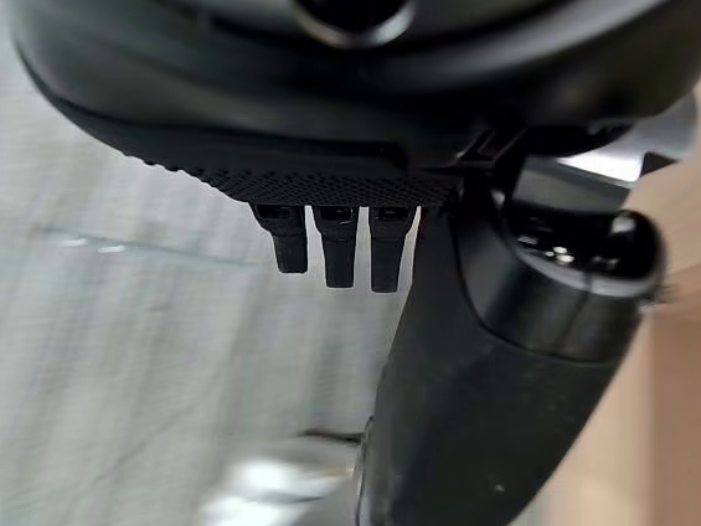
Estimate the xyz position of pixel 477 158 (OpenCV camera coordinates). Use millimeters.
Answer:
(20, -17, 60)

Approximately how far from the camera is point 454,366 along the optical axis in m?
0.07

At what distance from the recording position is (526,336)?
6.1 cm

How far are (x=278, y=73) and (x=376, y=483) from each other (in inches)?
4.07

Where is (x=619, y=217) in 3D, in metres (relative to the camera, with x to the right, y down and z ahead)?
(0.045, -0.008, 0.061)

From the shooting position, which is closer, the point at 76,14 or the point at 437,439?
the point at 76,14

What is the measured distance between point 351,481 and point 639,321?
13.12 inches

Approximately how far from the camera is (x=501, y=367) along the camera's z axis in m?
0.07

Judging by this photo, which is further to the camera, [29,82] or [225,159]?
[29,82]

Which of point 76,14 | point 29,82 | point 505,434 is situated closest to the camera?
point 76,14

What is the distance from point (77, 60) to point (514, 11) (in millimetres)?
56

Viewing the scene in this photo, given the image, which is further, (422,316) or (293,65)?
(422,316)

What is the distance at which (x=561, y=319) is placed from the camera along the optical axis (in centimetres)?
5.8

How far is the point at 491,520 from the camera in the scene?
0.09 metres

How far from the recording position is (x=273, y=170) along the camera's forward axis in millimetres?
68

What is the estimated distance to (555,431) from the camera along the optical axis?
0.237 ft

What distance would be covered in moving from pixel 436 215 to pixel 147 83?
5.0 cm

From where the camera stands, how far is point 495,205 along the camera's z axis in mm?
60

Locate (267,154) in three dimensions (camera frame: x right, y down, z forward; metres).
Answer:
(-0.013, -0.018, 0.062)

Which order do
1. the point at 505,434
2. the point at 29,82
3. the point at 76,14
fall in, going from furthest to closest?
the point at 29,82
the point at 505,434
the point at 76,14

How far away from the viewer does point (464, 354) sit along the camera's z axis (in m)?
0.07

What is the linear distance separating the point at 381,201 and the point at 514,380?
1.65 inches
